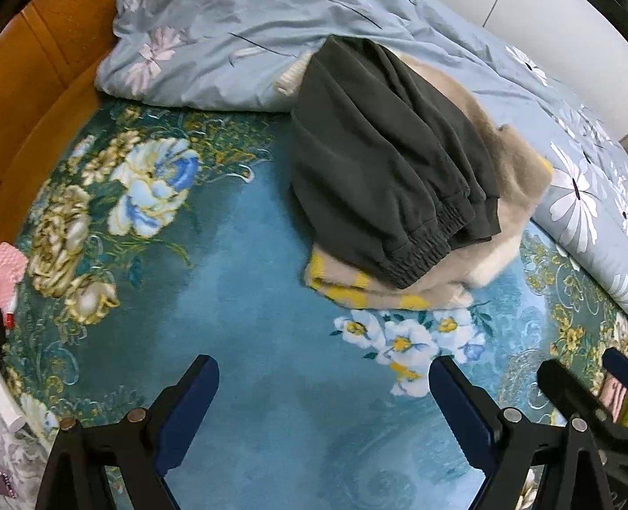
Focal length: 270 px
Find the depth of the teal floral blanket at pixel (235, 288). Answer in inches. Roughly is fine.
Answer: 14 inches
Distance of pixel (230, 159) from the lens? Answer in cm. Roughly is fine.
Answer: 41 centimetres
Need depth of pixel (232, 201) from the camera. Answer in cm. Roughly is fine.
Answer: 38 centimetres
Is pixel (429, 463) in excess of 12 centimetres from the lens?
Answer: yep
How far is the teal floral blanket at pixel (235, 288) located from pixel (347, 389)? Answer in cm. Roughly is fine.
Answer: 19 centimetres
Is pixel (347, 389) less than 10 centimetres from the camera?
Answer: nope
